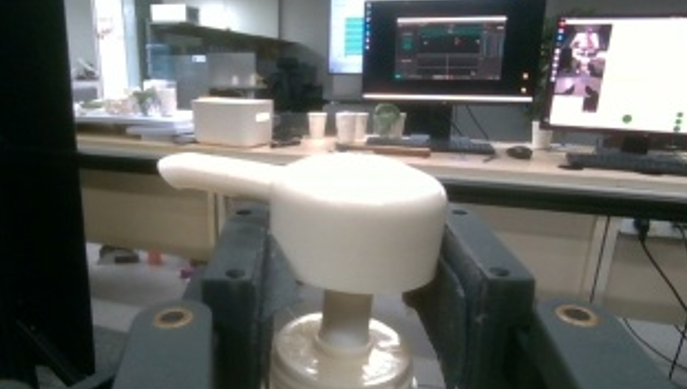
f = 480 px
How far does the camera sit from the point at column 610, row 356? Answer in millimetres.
Approx. 64 millimetres.

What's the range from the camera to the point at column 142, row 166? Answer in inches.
Approx. 41.6 inches.

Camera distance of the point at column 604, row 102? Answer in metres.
Approx. 1.606 metres.

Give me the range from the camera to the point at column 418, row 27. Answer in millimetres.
Approx. 1730 millimetres.

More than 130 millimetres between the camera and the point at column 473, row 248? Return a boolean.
False

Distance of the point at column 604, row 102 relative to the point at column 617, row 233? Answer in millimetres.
Approx. 456 millimetres.

